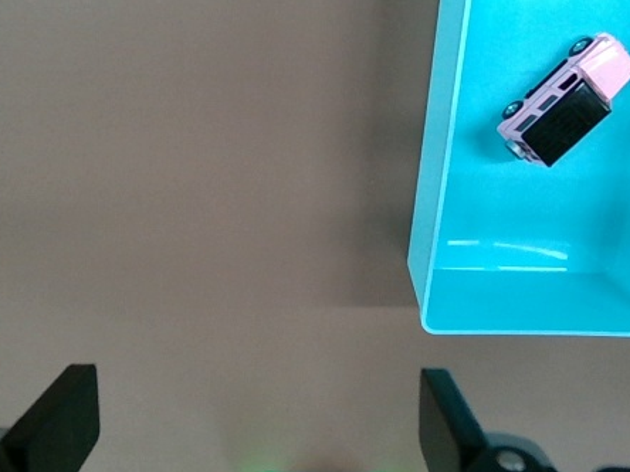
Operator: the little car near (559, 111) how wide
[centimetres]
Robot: 6.0 cm
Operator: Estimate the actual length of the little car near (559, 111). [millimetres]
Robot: 129 mm
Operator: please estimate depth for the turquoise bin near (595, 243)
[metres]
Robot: 0.569 m
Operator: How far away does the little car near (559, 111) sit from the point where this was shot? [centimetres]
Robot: 46.7 cm
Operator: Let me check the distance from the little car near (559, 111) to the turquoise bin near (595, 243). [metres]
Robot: 0.183 m
